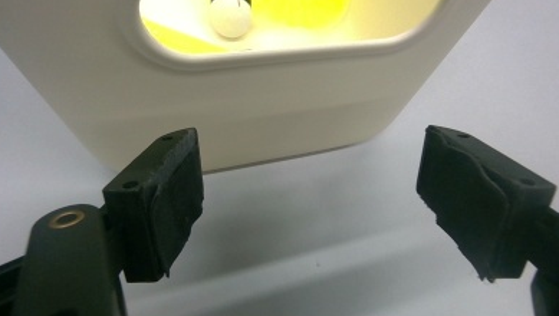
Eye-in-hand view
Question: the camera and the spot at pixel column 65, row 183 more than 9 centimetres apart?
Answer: yes

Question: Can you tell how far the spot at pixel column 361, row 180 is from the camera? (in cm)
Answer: 17.0 centimetres

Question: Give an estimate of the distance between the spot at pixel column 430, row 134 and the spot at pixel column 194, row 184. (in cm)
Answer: 7.5 centimetres

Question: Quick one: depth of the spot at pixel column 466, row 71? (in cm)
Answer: 23.3 centimetres

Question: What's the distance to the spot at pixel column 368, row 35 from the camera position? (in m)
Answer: 0.200 metres

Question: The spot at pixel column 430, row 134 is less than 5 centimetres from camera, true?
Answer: no

